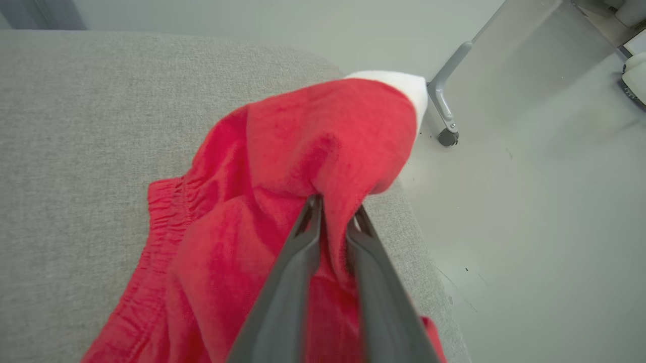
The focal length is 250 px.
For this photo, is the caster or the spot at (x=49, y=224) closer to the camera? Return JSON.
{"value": "spot at (x=49, y=224)"}
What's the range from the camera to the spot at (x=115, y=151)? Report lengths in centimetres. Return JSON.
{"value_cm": 14.8}
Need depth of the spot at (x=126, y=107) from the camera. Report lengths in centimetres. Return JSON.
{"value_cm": 16.1}
